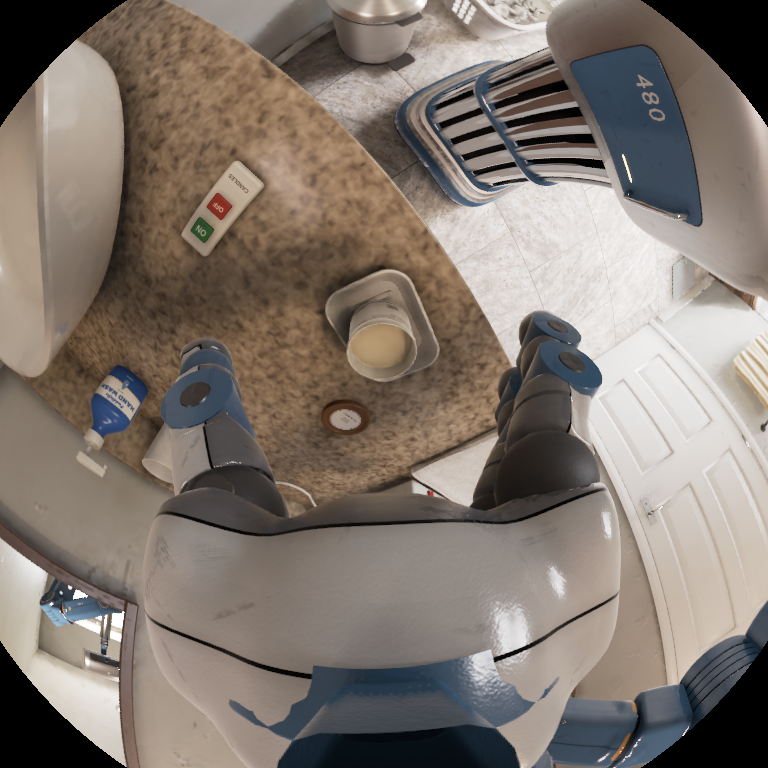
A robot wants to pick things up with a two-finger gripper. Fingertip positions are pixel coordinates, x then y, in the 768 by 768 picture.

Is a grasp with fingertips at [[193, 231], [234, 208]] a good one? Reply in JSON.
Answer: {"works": false, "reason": "too_narrow"}

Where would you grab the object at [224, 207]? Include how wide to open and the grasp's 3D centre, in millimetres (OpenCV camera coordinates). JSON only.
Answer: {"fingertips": [[201, 191], [242, 229]], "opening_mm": 61, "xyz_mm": [-152, -163, 193]}

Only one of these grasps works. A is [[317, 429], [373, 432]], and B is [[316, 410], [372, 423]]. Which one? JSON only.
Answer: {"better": "B", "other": "slips"}

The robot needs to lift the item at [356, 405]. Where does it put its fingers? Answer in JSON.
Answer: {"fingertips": [[314, 413], [377, 418]]}

